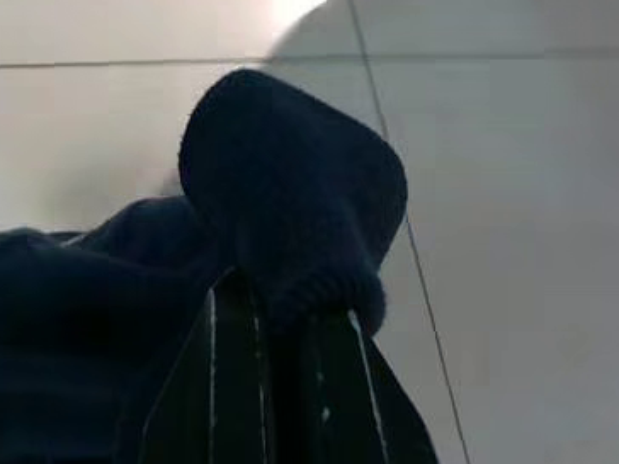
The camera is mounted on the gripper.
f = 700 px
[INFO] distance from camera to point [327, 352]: 80 millimeters
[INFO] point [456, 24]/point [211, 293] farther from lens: point [456, 24]
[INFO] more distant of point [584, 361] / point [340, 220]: point [584, 361]
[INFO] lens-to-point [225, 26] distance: 779 millimeters
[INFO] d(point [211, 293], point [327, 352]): 15 millimeters
